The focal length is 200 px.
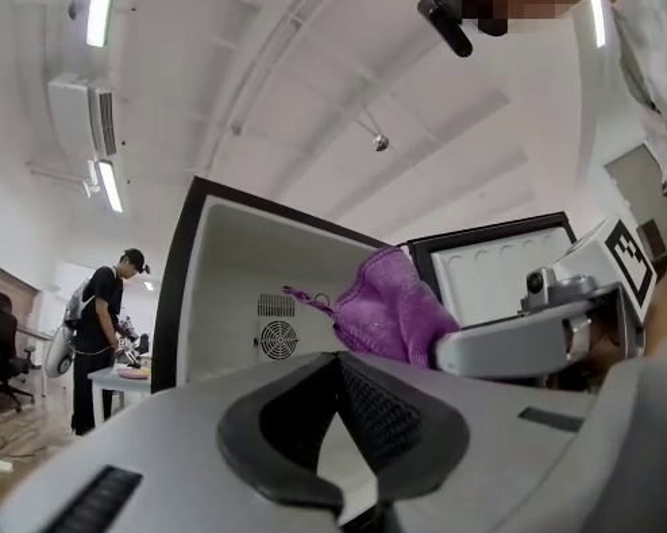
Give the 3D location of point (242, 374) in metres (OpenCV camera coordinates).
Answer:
(-0.042, 0.051, 0.085)

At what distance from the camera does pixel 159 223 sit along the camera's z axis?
3.571 m

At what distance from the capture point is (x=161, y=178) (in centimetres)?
264.8

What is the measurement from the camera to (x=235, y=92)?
174.6 centimetres

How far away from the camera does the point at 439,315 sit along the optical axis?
0.126 m

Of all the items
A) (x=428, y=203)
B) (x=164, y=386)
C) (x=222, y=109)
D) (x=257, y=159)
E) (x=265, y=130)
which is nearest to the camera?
(x=164, y=386)

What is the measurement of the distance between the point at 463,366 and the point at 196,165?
3.714 metres

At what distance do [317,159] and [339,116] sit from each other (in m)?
0.787

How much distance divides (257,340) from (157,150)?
11.543ft

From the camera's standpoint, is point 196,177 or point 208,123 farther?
point 208,123

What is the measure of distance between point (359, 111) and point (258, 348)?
2.926 metres

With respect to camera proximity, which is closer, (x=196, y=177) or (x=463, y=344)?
(x=463, y=344)

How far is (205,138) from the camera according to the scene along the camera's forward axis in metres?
2.219

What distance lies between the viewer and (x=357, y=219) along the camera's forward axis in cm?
443.4

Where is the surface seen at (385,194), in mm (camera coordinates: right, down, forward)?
(1026, -1400, 3776)

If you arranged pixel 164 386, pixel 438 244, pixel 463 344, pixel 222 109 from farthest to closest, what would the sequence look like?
1. pixel 222 109
2. pixel 438 244
3. pixel 164 386
4. pixel 463 344

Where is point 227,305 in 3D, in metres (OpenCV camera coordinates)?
(-0.210, 0.081, 0.380)

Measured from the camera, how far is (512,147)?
8.391 ft

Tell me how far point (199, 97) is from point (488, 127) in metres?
4.151

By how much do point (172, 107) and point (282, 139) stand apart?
1.569 meters

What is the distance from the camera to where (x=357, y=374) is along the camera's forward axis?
93mm

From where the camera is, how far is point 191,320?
6.74 inches

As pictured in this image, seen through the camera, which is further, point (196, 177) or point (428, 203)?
point (428, 203)
